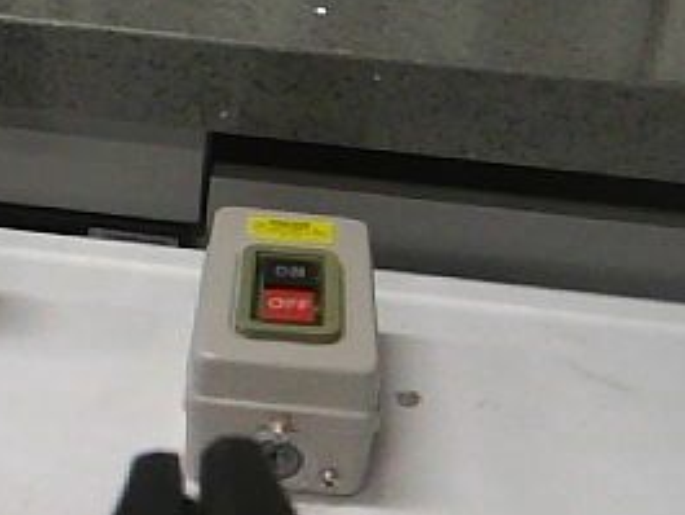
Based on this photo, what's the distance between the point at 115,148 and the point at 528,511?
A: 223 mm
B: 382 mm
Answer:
A
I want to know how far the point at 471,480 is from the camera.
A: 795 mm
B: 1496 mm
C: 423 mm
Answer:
C
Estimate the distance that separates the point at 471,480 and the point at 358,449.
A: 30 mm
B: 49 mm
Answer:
B
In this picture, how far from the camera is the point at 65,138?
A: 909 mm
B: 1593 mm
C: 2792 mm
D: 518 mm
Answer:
D
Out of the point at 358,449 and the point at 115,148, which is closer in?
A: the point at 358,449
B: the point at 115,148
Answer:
A
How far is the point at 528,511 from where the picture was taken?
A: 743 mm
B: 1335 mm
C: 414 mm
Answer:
C
